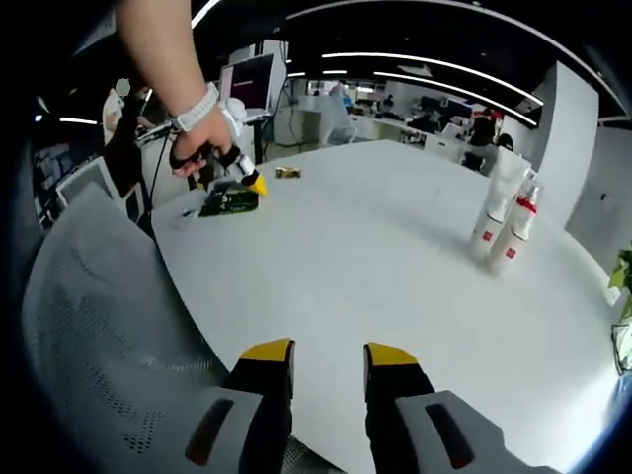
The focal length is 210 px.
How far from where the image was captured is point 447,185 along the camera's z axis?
55.1cm

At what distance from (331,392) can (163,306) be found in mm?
209

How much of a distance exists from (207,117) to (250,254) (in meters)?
0.19

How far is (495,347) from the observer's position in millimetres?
168

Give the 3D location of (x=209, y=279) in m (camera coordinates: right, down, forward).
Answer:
(-0.144, 0.039, 0.220)

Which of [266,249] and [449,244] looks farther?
[449,244]

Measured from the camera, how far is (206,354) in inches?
6.22

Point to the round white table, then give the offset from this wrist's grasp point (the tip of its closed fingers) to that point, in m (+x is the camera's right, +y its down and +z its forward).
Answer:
(375,267), offset (0.048, -0.031, 0.132)

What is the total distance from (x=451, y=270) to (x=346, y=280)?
160 millimetres

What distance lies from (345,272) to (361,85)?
19.842 ft

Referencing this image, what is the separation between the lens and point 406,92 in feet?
13.33

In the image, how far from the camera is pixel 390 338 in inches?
7.32

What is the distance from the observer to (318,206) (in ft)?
1.20

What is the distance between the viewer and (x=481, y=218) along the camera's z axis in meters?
0.27

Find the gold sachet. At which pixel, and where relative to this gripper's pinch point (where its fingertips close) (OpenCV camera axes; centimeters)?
(287, 173), offset (-11.2, -23.7, 35.3)

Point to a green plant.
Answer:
(622, 267)

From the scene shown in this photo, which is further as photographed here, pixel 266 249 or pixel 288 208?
pixel 288 208

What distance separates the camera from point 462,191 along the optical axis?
53.8cm

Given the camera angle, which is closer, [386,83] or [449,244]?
[449,244]

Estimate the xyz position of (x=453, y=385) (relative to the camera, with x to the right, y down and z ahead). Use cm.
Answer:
(11.9, 13.2, 14.1)
